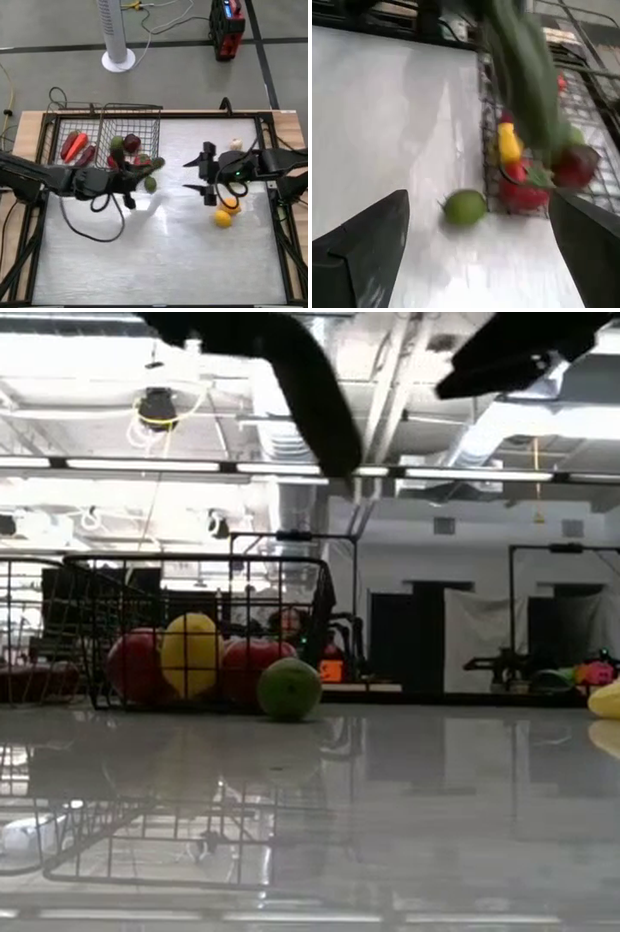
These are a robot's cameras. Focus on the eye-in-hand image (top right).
How big is the sideways gap from the hand to the vegetable at [524, 77], and which way, in inches? Return JSON. Positive means right.
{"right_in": 1.3}
Is the vegetable at [524, 77] still farther away than 7 inches along the line the tool tip is pointing? Return JSON.
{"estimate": false}
